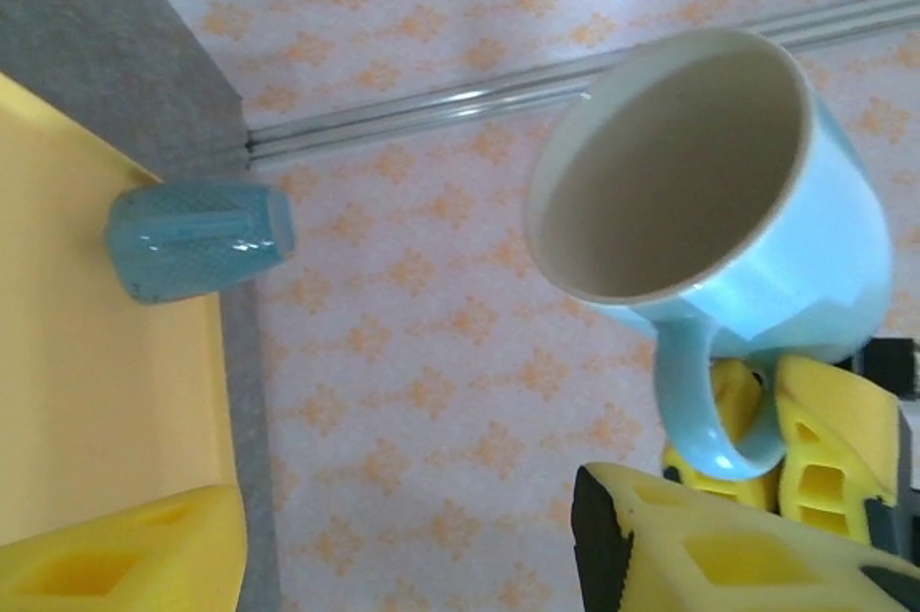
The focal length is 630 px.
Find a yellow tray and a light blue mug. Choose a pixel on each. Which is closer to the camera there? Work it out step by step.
Yellow tray: pixel (60, 404), depth ≈ 32.6 cm
Light blue mug: pixel (704, 207), depth ≈ 21.4 cm
Compare the depths: 21.4 < 32.6
Closer to the camera: light blue mug
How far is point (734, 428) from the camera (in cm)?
17.2
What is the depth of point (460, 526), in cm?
64.9
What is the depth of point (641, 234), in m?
0.217
